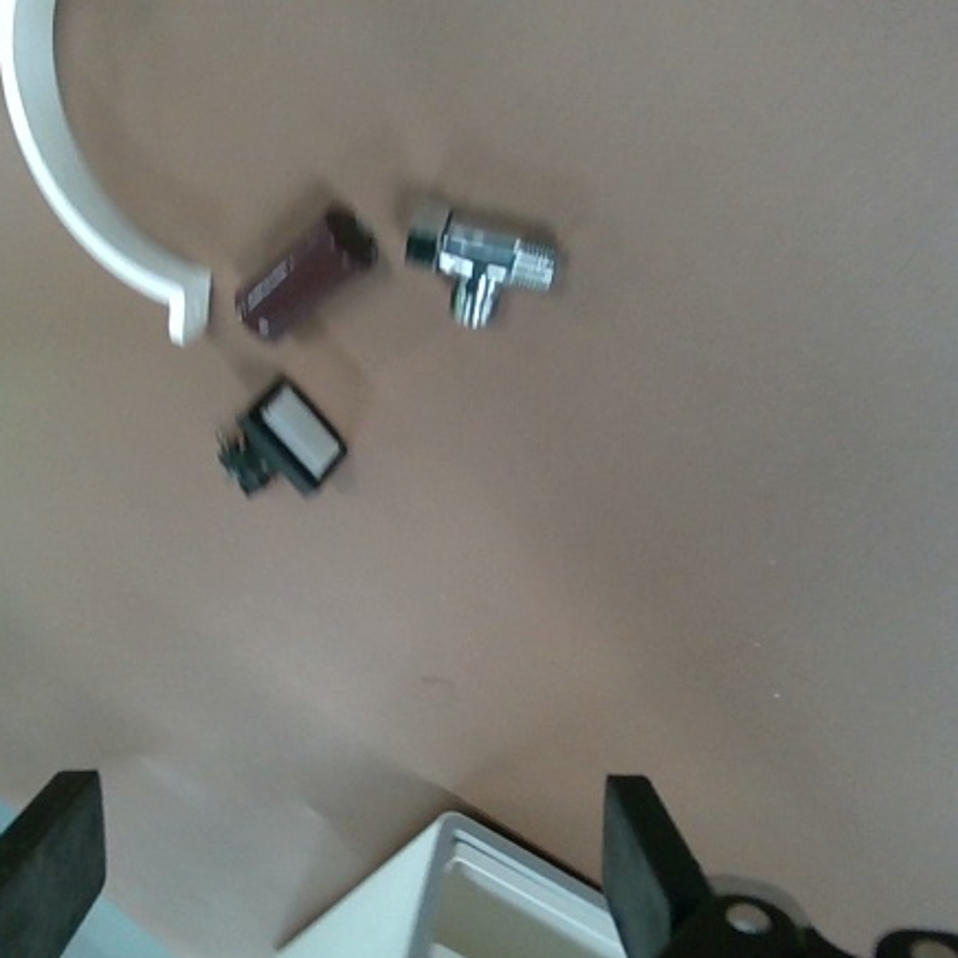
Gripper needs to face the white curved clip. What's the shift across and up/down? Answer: 12.3 cm left, 16.1 cm up.
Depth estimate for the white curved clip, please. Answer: Around 37.4 cm.
